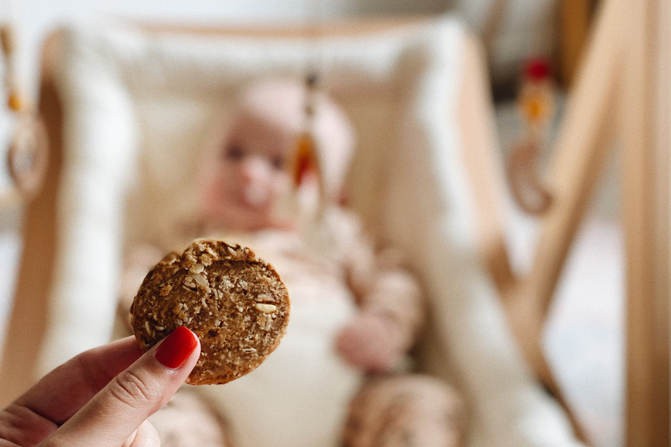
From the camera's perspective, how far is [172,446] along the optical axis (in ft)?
0.79

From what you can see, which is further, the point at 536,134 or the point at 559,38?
the point at 559,38

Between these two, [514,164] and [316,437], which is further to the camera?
[514,164]

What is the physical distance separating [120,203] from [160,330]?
68 centimetres

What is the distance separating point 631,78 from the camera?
1.66 feet

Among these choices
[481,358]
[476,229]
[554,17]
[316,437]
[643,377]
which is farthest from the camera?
[554,17]

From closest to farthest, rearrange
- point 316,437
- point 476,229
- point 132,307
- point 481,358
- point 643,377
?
point 132,307
point 316,437
point 643,377
point 481,358
point 476,229

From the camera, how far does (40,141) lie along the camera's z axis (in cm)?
62

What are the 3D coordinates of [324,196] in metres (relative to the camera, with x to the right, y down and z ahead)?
(-0.01, -0.03, 0.58)

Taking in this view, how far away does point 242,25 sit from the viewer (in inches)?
41.3

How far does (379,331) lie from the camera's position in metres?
0.66

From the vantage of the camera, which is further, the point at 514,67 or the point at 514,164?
the point at 514,67

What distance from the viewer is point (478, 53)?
3.40 ft

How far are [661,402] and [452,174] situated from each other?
46 cm

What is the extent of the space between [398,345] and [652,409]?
274mm

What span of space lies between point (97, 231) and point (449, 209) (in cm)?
47

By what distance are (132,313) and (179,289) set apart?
0.02 metres

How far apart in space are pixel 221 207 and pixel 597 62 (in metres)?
0.54

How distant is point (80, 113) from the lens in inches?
32.3

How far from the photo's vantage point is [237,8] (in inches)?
56.9

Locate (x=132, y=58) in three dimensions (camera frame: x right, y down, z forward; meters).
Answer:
(-0.33, -0.27, 0.93)

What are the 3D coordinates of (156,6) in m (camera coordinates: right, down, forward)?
(-0.44, -0.53, 1.39)

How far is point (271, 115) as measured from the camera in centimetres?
84
